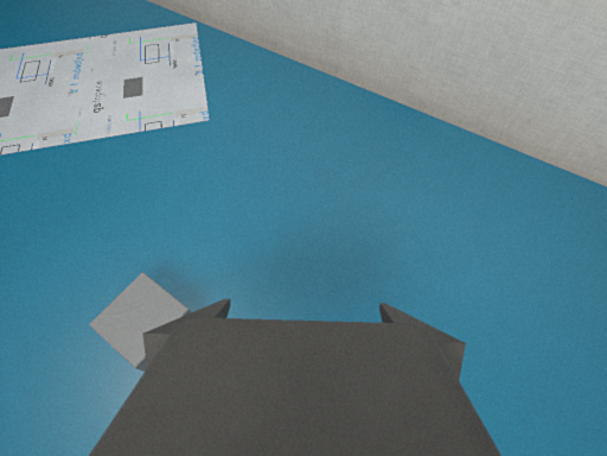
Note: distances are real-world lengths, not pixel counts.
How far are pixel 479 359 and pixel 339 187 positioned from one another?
19.9cm

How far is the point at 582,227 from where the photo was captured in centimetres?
33.9

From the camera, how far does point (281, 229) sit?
13.42 inches

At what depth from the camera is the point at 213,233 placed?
1.114 feet

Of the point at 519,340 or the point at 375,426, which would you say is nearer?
the point at 375,426

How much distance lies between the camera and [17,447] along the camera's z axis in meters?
0.252

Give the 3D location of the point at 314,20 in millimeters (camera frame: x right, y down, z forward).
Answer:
(15, -271, 461)

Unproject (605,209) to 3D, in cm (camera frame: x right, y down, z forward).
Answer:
(30.0, -1.8, 34.9)

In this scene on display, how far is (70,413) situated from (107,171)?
9.24 inches

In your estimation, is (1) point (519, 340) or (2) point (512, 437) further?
(1) point (519, 340)

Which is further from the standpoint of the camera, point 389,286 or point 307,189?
point 307,189

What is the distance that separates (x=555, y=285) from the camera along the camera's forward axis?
0.310 m

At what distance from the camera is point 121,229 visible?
34.2cm

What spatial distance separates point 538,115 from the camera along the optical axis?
0.390 metres

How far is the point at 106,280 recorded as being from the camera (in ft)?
1.035

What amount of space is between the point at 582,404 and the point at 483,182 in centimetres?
20.9

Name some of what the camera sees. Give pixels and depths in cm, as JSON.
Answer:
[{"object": "block", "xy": [136, 317], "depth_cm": 24.8}]

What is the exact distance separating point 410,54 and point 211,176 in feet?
0.910
